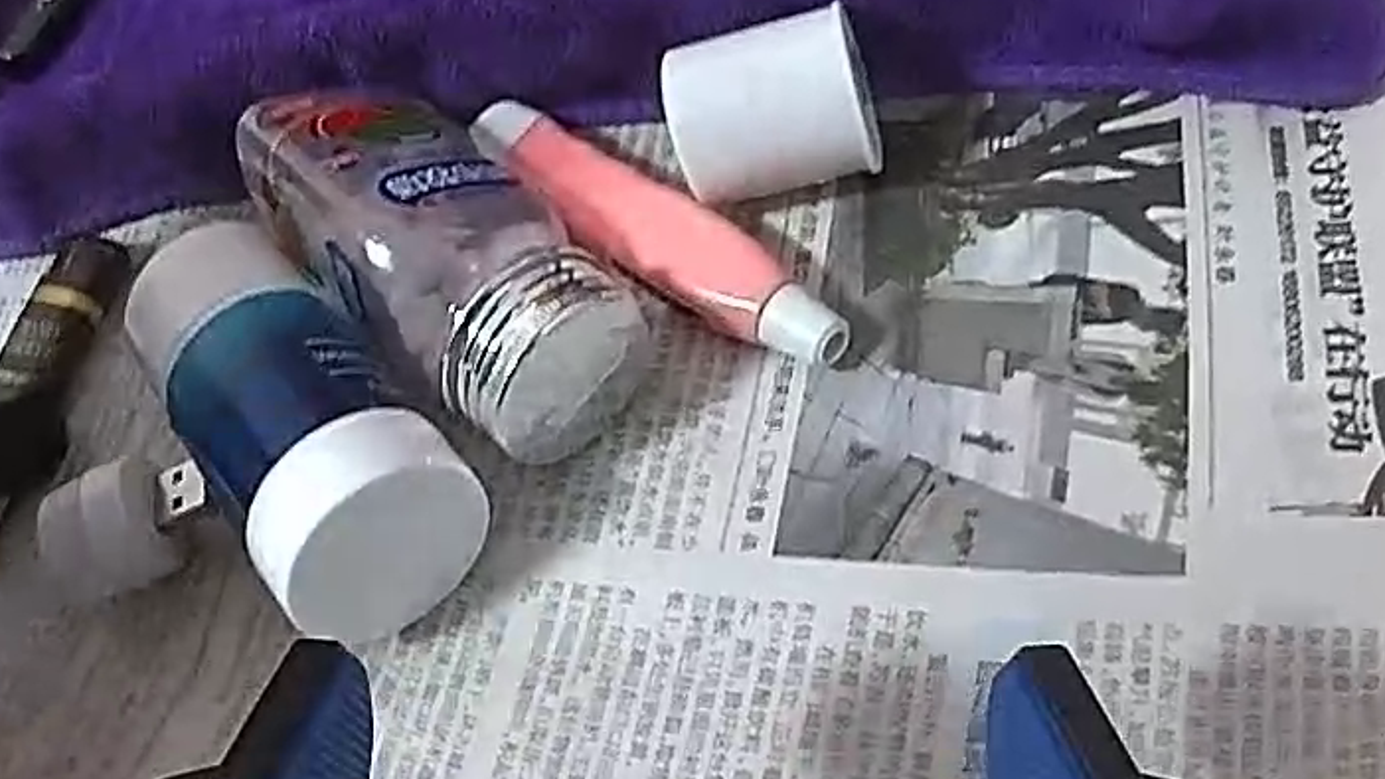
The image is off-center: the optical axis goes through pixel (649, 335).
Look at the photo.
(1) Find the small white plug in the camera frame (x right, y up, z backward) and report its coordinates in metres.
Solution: -0.095, -0.028, -0.191
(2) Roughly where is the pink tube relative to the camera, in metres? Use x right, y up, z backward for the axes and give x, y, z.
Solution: -0.004, 0.019, -0.198
